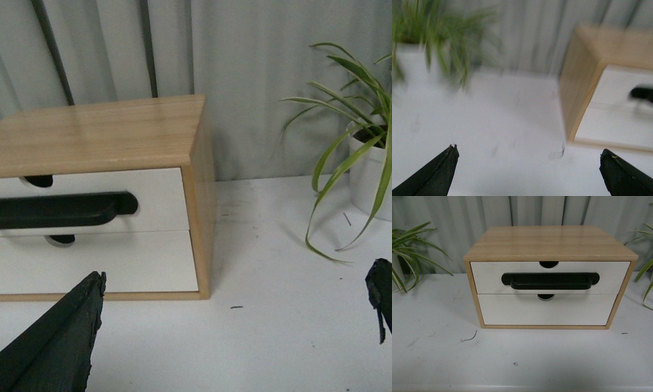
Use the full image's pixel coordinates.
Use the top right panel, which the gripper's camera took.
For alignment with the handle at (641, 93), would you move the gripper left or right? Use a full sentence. To line up with the handle at (641, 93), the gripper must shift right.
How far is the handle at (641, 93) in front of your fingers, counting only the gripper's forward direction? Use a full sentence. Along the tool axis, the handle at (641, 93) sits beyond the tool tip by 21.0 centimetres.
